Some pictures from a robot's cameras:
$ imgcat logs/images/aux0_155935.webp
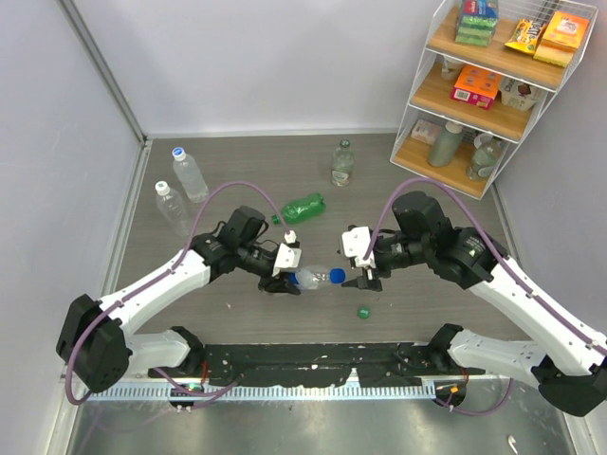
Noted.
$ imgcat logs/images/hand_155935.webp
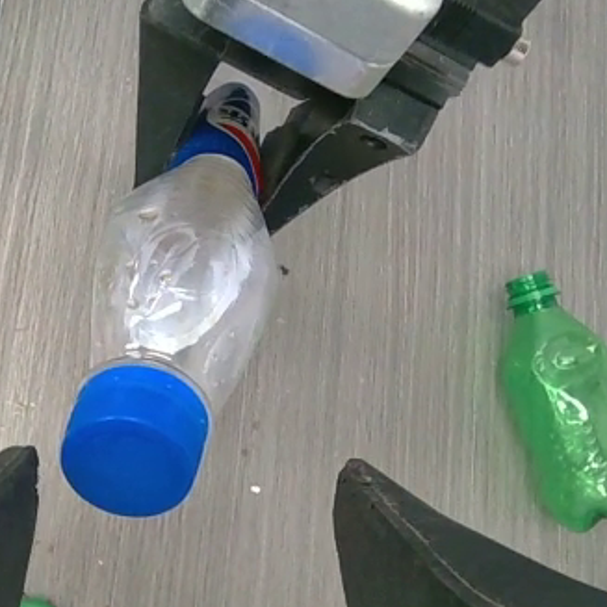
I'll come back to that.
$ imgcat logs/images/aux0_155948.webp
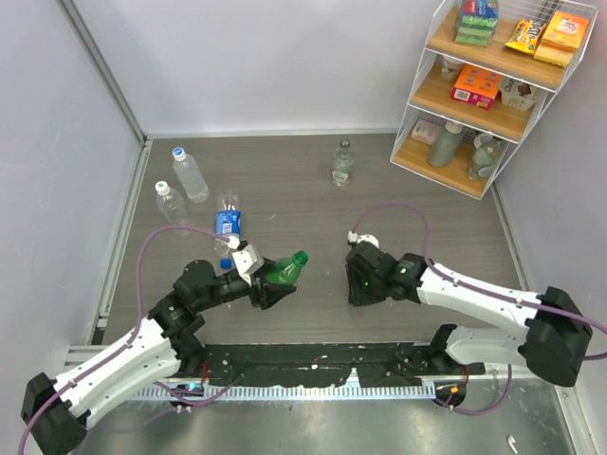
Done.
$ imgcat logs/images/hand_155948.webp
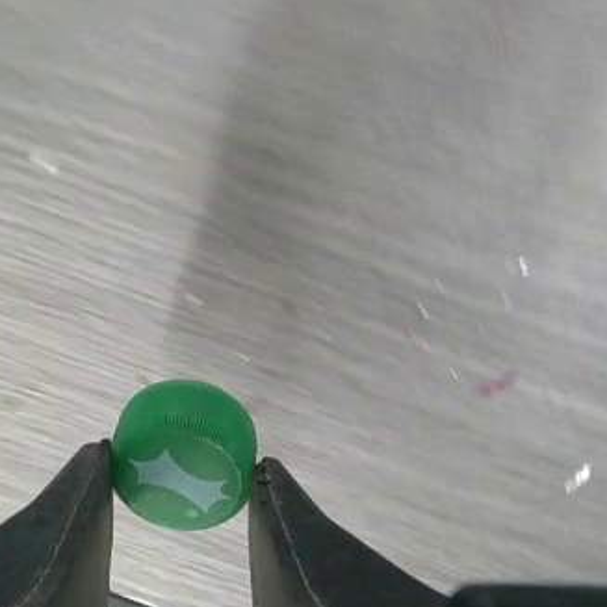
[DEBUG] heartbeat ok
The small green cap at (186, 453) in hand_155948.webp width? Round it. 3 cm
